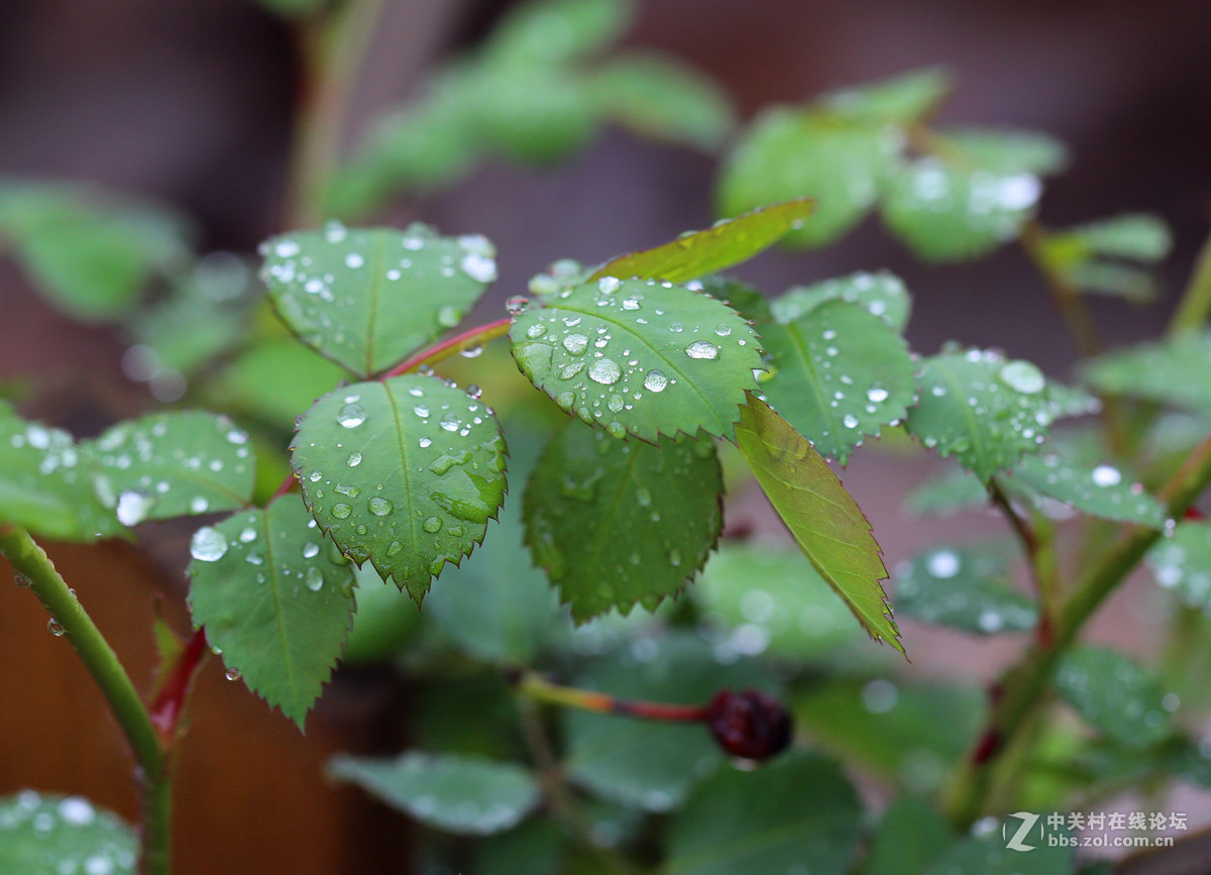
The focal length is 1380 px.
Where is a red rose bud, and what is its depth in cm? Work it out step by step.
Location: (749, 724)
Opposite edges: (706, 707), (789, 740)
Size in the image = √((789 - 706)² + (740 - 707)²) = 89 px
Real size ≈ 1.1 cm
Distance from the camera = focal length · real size / size in the image = 1380 · 1.1 / 89 = 17.1 cm
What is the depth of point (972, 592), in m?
0.19
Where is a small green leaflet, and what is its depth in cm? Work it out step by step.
Location: (818, 515)
Opposite edges: (749, 397), (903, 651)
Size in the image = √((903 - 749)² + (651 - 397)²) = 297 px
Real size ≈ 2.9 cm
Distance from the camera = focal length · real size / size in the image = 1380 · 2.9 / 297 = 13.5 cm
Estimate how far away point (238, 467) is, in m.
0.15
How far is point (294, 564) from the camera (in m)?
0.14
